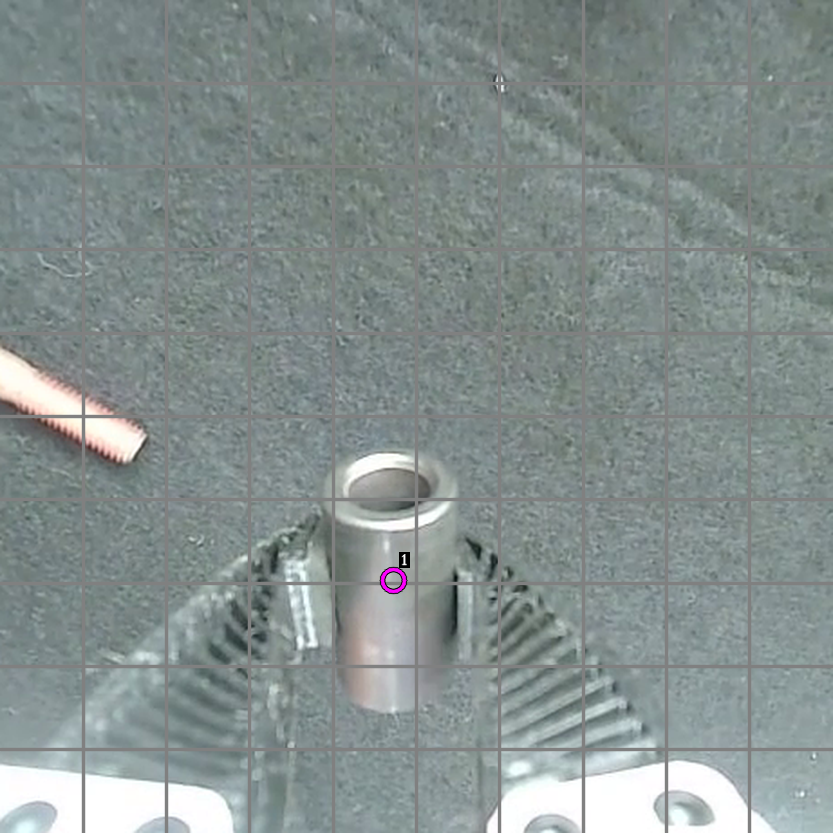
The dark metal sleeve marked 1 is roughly 1.8 cm across.
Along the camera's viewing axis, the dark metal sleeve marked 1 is 11.6 cm out.
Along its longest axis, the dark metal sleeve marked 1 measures 4.1 cm.
